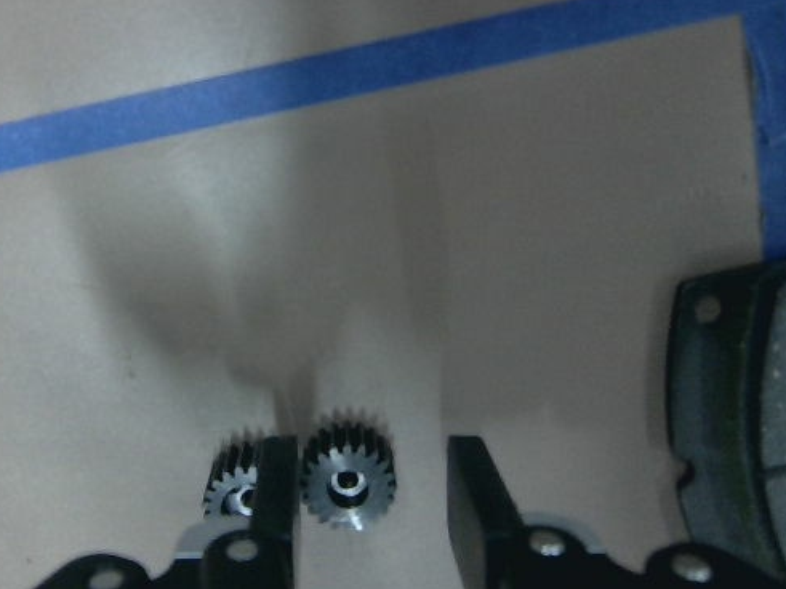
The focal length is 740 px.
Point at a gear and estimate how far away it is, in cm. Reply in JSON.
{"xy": [348, 480], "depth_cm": 16.8}
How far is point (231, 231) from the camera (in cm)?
16.3
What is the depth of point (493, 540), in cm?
11.8
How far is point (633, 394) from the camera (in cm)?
17.1
